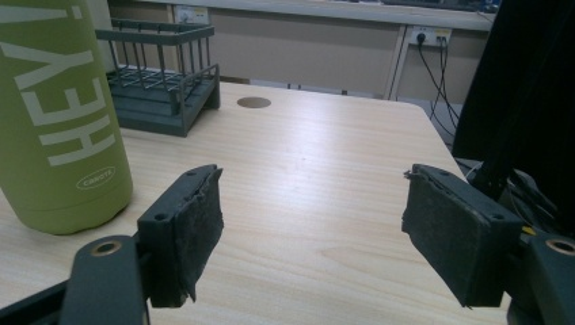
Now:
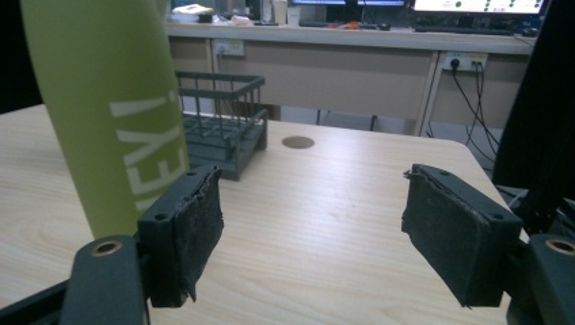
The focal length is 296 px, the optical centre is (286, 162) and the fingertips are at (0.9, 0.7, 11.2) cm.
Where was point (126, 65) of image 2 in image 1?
out of view
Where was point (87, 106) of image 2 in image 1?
out of view
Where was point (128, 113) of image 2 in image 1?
[12, 20]
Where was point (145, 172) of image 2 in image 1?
[48, 100]
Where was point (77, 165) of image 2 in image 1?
out of view
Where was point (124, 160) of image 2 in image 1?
[16, 82]
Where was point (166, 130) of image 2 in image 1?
[73, 53]
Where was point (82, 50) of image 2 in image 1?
out of view
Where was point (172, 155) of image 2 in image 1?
[85, 84]
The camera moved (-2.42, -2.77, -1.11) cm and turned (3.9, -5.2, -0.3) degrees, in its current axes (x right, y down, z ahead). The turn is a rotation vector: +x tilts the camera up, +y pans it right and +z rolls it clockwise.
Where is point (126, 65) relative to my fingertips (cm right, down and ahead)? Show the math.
In image 1: out of view, so can't triangulate
Depth by eye ≈ 14.8 cm
Right of the camera = (x - centre x) × depth / focal length = (126 - 286) × 14.8 / 296 = -8.0 cm
Down from the camera = (y - centre y) × depth / focal length = (65 - 162) × 14.8 / 296 = -4.9 cm
From the fingertips = (right, down, depth) - fingertips = (-8.0, -4.9, 14.8) - (0.9, 0.7, 11.2) = (-8.9, -5.6, 3.6) cm
Would closing now pinch that exact spot? no
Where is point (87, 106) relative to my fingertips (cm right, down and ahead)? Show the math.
In image 1: out of view, so can't triangulate
Depth by eye ≈ 14.8 cm
Right of the camera = (x - centre x) × depth / focal length = (87 - 286) × 14.8 / 296 = -10.0 cm
Down from the camera = (y - centre y) × depth / focal length = (106 - 162) × 14.8 / 296 = -2.8 cm
From the fingertips = (right, down, depth) - fingertips = (-10.0, -2.8, 14.8) - (0.9, 0.7, 11.2) = (-10.9, -3.5, 3.6) cm
Would closing now pinch that exact spot? no
